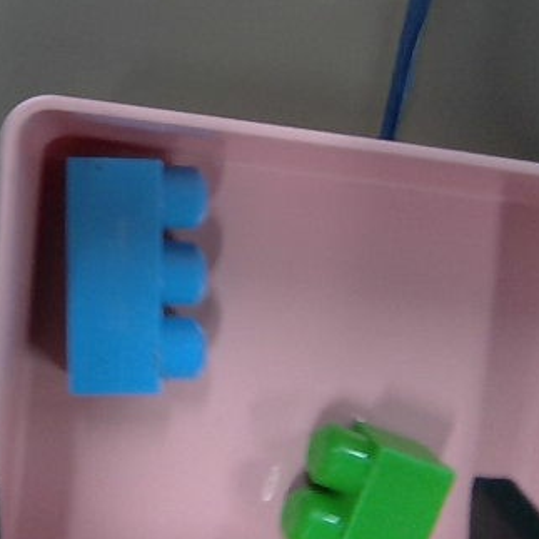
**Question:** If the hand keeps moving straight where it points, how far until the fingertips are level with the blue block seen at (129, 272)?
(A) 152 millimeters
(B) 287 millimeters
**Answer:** (A)

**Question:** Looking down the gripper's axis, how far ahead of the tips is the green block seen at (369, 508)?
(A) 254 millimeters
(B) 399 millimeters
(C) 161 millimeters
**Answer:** (C)

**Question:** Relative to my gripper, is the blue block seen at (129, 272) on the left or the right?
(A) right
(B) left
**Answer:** (B)

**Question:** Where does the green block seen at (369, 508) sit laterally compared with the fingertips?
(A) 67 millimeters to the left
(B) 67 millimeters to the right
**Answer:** (B)

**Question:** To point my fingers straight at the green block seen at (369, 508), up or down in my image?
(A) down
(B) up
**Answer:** (A)

